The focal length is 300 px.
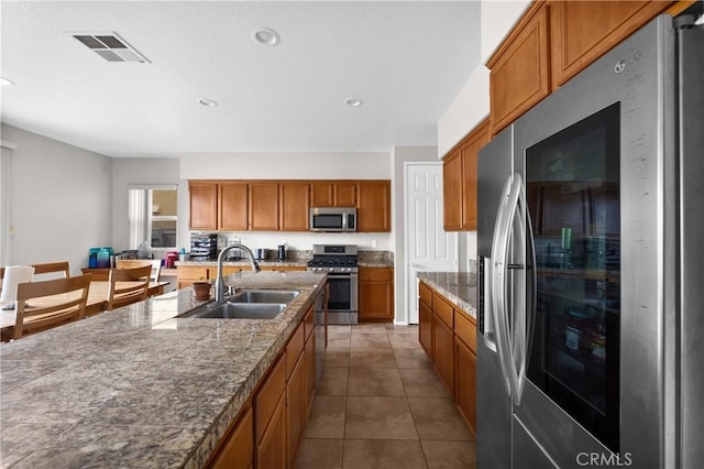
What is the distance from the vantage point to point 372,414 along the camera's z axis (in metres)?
2.21

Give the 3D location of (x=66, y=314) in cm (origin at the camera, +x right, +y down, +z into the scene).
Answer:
(-203, 57, 213)

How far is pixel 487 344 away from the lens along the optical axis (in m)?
1.26

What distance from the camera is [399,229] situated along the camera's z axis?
14.8 ft

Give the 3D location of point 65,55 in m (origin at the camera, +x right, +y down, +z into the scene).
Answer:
(-2.13, -1.33, 2.22)

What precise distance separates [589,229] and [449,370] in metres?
1.82

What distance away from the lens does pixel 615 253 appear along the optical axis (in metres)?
0.66

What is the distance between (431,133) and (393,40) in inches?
79.9

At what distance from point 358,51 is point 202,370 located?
86.7 inches

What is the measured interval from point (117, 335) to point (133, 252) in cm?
502

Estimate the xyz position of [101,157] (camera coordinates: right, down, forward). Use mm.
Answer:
(-4226, -1291, 5055)

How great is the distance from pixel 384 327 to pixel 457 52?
346 cm

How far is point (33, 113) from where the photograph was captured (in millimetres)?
3311

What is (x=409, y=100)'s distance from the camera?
2982mm

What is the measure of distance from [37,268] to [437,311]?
3.73 m

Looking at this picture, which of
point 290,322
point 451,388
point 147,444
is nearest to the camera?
point 147,444

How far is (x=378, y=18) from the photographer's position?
6.05 ft

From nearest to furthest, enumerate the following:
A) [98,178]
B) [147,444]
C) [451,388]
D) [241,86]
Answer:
[147,444], [451,388], [241,86], [98,178]

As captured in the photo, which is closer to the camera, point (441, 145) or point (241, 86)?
point (241, 86)

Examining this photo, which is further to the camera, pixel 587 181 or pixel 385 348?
pixel 385 348

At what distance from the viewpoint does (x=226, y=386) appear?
29.7 inches

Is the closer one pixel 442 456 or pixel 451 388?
pixel 442 456

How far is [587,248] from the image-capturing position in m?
0.75
